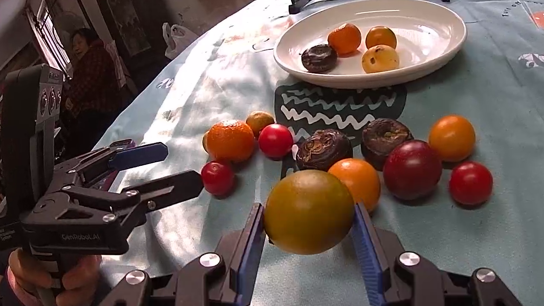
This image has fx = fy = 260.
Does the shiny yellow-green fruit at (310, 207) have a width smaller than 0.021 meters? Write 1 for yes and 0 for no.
0
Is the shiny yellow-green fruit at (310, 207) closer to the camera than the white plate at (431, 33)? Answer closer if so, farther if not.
Closer.
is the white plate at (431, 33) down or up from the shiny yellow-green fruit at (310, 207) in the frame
Up.
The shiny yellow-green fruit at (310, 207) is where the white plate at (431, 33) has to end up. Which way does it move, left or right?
Left.
